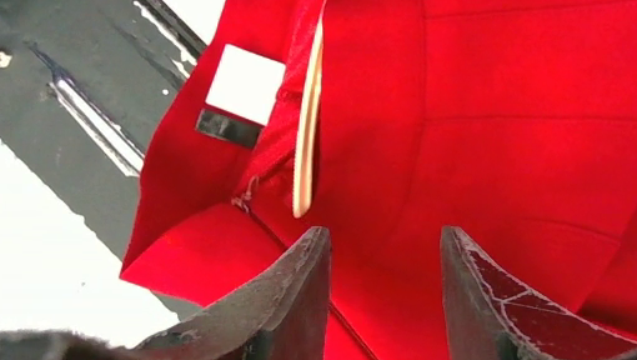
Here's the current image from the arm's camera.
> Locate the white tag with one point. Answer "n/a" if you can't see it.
(245, 84)
